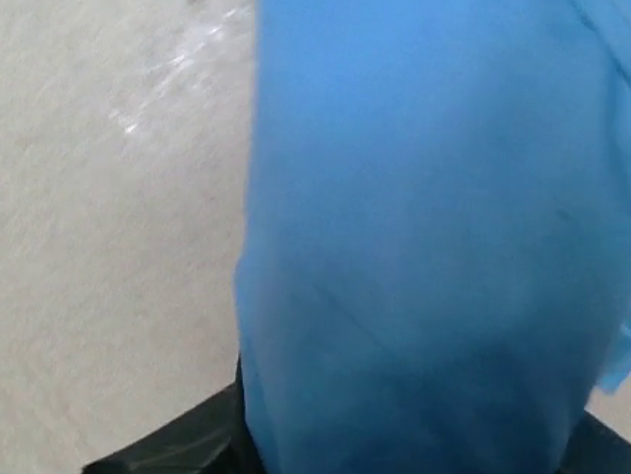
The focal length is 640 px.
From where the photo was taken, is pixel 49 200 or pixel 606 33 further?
pixel 49 200

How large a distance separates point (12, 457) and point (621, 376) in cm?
15.9

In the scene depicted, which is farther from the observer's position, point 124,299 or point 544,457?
point 124,299

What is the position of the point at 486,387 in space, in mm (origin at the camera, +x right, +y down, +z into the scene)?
(27, 24, 97)

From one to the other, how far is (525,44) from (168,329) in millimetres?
104

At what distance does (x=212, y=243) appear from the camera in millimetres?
147

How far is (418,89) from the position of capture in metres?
0.107

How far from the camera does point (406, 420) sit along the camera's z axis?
9.6 cm

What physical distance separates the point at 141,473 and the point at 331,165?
57 millimetres

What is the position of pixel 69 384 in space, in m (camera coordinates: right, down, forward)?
(-0.059, 0.036, 0.170)

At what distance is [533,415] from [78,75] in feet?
0.352

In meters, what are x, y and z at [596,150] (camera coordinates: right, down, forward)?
(0.051, -0.016, 0.108)

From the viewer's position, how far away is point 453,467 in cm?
9.3

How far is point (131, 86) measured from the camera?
0.135 meters

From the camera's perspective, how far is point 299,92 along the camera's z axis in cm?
11.7

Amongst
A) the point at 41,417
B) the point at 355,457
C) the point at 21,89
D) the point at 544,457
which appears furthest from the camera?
the point at 41,417

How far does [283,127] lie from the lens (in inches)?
4.71

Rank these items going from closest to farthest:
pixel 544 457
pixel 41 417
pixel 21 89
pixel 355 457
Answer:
pixel 544 457 < pixel 355 457 < pixel 21 89 < pixel 41 417

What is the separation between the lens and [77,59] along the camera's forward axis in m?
0.134

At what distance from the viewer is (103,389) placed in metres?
0.169

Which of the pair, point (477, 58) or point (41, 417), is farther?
point (41, 417)

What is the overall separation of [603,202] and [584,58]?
2.6 centimetres

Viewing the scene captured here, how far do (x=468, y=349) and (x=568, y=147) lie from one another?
4.0cm
